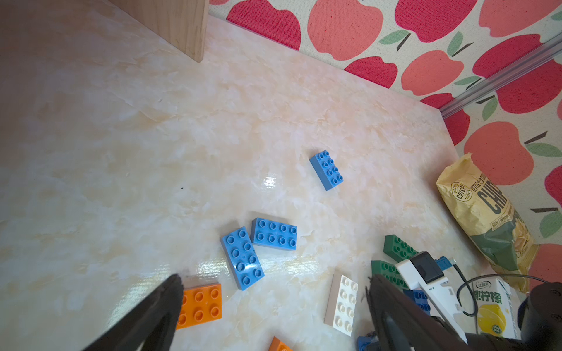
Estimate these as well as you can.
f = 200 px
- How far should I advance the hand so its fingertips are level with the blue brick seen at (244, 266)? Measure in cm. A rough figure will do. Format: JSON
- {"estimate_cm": 10}
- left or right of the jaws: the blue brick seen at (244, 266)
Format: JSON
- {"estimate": "left"}
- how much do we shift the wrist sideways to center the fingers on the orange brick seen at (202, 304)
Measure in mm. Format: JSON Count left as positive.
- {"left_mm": 82}
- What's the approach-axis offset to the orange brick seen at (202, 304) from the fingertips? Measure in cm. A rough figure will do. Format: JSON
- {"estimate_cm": 7}
